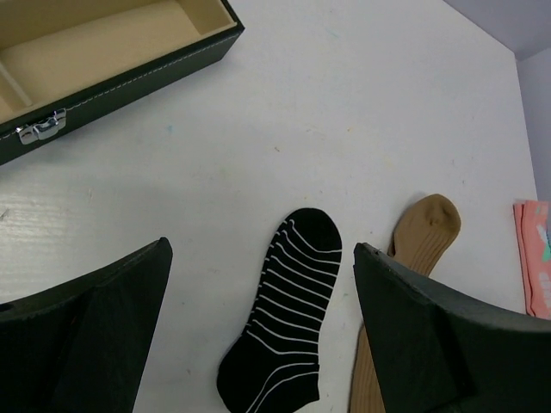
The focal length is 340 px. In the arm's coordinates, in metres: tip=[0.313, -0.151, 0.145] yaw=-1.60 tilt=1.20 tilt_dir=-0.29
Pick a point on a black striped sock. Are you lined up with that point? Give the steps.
Black striped sock: pixel (269, 372)
Spot straight below the gripper: (170, 265)
Error right in the image ≈ 0.089 m
Error up in the image ≈ -0.083 m
Image right, in the arm's axes = (cos(yaw), sin(yaw)) = (cos(-1.60), sin(-1.60)) = (-0.029, -1.000)
Image up, in the arm's axes = (-sin(yaw), cos(yaw)) = (1.000, -0.029)
Move = error right × image right + error up × image up = 0.089 × (-0.029, -1.000) + (-0.083) × (1.000, -0.029) = (-0.086, -0.087) m
Goal = tip + move = (0.313, -0.151) + (-0.086, -0.087) = (0.227, -0.238) m
Length of the move = √((-0.086)² + (-0.087)²) = 0.122 m
Lined up (within 0.02 m)? 0.122 ≥ 0.02, so no
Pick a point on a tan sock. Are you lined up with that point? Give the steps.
Tan sock: pixel (429, 225)
Spot straight below the gripper: (170, 265)
Error right in the image ≈ 0.308 m
Error up in the image ≈ 0.064 m
Image right, in the arm's axes = (cos(yaw), sin(yaw)) = (cos(-1.60), sin(-1.60)) = (-0.029, -1.000)
Image up, in the arm's axes = (-sin(yaw), cos(yaw)) = (1.000, -0.029)
Move = error right × image right + error up × image up = 0.308 × (-0.029, -1.000) + 0.064 × (1.000, -0.029) = (0.055, -0.310) m
Goal = tip + move = (0.313, -0.151) + (0.055, -0.310) = (0.368, -0.461) m
Length of the move = √(0.055² + (-0.310)²) = 0.315 m
Lined up (within 0.02 m)? 0.315 ≥ 0.02, so no
